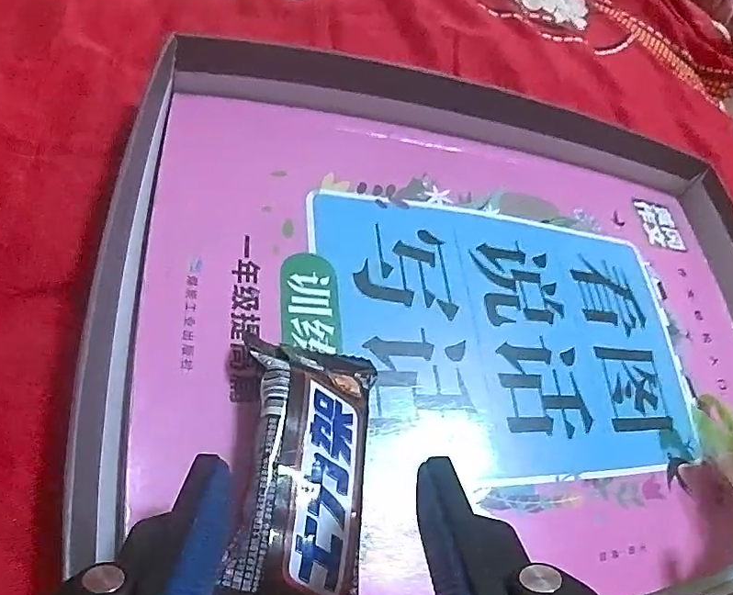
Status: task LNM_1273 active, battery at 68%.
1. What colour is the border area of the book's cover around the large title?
Pink
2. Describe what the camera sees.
A pink book with Chinese writing lies in a shallow box on a red cloth. A brown-wrapped snack bar rests on the book, between the two dark jaws of a gripper. A bright glare shines off the book's cover.
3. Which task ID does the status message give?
LNM_1273
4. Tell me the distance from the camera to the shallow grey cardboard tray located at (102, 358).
135 mm
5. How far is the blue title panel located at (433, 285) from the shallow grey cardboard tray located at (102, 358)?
120 mm
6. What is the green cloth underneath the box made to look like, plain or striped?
The cloth under the box is red, not green, and it isn't striped.
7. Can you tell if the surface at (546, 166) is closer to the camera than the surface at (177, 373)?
No
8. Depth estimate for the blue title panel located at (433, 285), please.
208 mm
